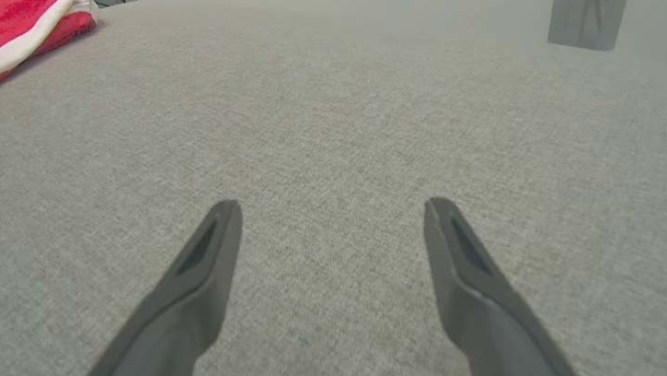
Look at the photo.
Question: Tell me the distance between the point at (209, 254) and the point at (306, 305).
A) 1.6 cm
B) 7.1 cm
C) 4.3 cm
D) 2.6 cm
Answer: C

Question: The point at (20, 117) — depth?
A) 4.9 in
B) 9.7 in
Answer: B

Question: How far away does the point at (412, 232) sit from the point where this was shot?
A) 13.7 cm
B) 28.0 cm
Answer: A

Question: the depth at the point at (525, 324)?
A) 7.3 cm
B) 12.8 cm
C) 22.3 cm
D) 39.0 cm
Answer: A

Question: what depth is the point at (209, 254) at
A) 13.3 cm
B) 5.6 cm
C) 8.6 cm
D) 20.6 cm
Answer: C

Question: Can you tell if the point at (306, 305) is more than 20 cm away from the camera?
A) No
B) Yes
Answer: A

